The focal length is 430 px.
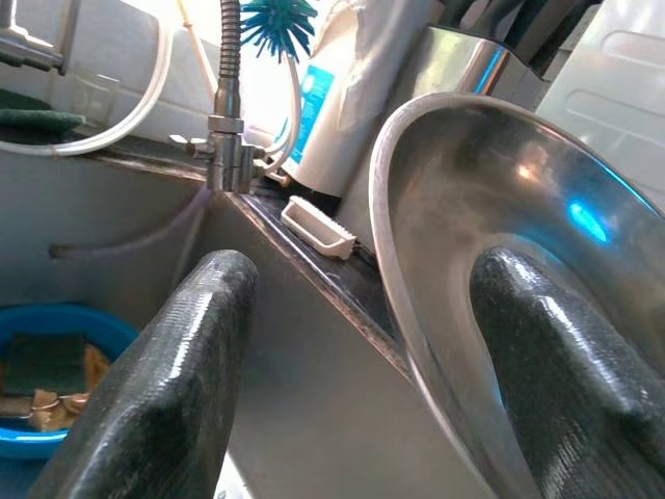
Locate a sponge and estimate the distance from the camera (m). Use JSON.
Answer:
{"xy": [42, 364], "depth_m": 0.382}

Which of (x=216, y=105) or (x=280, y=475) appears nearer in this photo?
(x=216, y=105)

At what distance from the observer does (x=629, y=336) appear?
0.609 feet

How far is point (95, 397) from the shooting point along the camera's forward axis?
0.194ft

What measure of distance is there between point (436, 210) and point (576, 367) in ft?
0.363

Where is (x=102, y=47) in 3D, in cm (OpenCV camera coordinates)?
(-21.9, -18.6, 38.1)

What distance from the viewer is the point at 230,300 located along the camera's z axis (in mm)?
77

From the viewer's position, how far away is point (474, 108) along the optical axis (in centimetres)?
16.8

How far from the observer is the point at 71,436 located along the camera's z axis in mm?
57

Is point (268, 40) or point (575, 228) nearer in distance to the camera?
point (575, 228)

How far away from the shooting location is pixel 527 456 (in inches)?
2.97

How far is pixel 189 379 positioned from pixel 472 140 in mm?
156

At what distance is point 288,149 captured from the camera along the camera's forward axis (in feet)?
1.160

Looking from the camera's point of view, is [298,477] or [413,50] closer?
[298,477]

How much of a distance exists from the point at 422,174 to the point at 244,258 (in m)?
0.093

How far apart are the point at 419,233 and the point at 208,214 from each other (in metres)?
0.344

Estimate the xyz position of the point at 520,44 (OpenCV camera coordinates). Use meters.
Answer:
(0.170, -0.188, 0.381)

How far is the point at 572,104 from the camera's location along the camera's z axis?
510 millimetres
